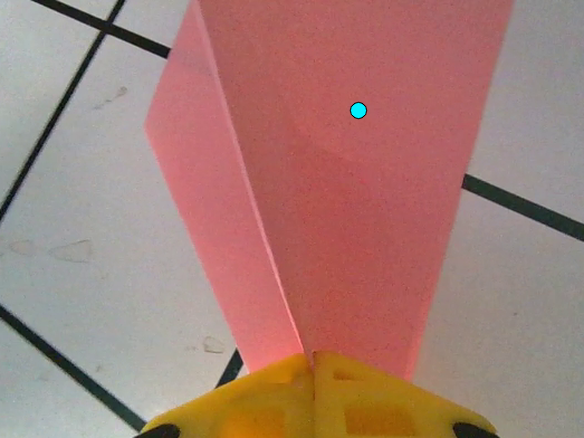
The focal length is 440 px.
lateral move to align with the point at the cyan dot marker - Right by 1.3 cm
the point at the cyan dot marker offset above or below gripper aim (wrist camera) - Up by 4.4 cm
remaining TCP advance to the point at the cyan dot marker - 5.2 cm
